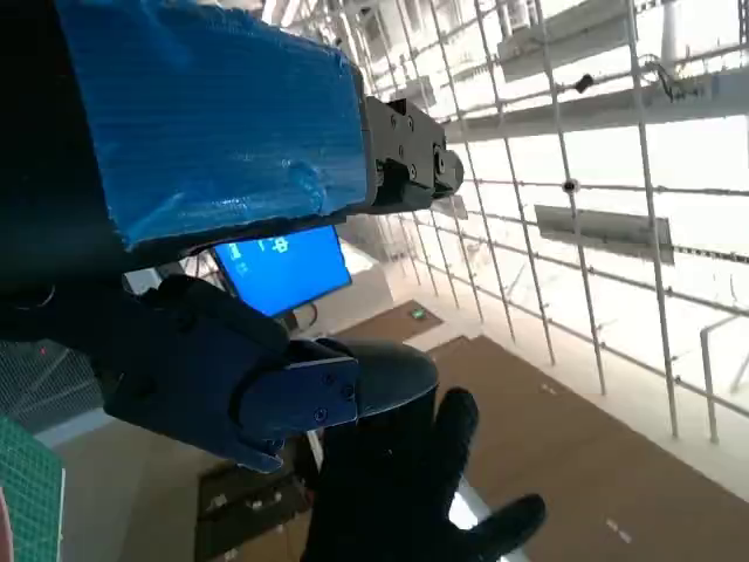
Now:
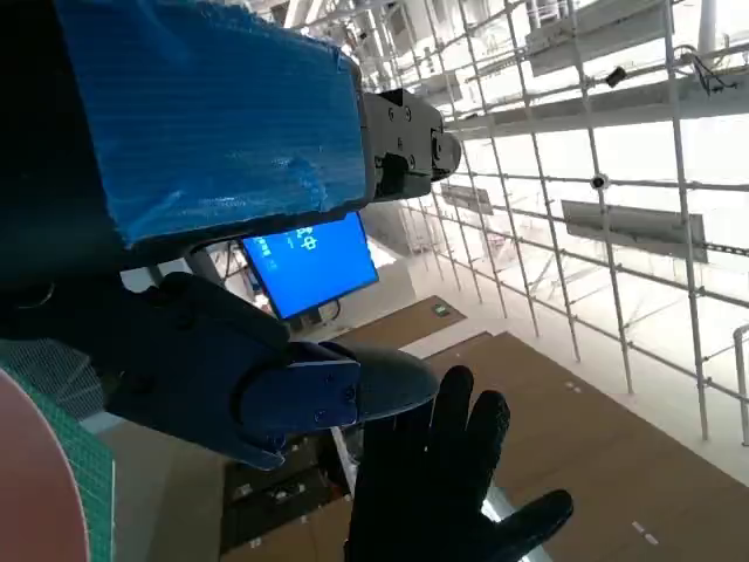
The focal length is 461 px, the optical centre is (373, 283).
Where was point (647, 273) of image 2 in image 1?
[618, 275]
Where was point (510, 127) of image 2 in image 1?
[484, 132]
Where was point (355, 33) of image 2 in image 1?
[330, 39]
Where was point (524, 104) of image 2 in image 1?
[497, 110]
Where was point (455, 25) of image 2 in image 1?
[429, 32]
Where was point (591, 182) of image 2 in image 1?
[562, 186]
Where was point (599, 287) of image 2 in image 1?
[572, 290]
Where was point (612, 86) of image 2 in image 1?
[581, 92]
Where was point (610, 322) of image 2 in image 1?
[583, 324]
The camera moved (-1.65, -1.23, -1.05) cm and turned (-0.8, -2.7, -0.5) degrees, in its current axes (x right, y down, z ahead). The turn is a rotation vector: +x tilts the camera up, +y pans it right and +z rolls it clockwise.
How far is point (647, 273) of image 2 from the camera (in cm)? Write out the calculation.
In image 1: (618, 275)
Lens distortion: small
With the camera's turn undone = (618, 275) rotated by (0.8, 2.7, 0.5) degrees = (647, 271)
Parallax in y = 271 - 273 = -2 px, too small to triangulate
Depth by eye ≈ 282.3 cm
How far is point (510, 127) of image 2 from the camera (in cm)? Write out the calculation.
In image 1: (484, 132)
Lens distortion: small
With the camera's turn undone = (484, 132) rotated by (0.8, 2.7, 0.5) degrees = (509, 124)
Parallax in y = 124 - 127 = -3 px, too small to triangulate
Depth by eye ≈ 344.5 cm
